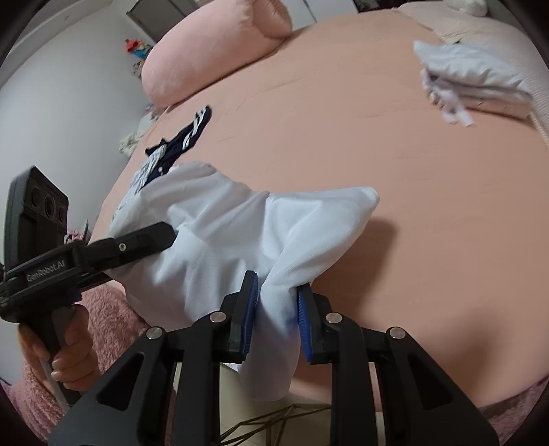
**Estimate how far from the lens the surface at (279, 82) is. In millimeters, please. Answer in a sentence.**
From where the picture was taken, the surface at (279, 82) is about 450 millimeters away.

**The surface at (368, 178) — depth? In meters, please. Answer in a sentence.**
The camera is separated from the surface at (368, 178) by 0.207 meters.

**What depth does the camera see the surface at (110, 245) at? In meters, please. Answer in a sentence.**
In this image, the depth of the surface at (110, 245) is roughly 0.097 meters.

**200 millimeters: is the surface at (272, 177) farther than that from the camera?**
Yes.

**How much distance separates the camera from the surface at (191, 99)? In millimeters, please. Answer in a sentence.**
In this image, the depth of the surface at (191, 99) is roughly 876 millimeters.

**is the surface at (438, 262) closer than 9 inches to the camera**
Yes.

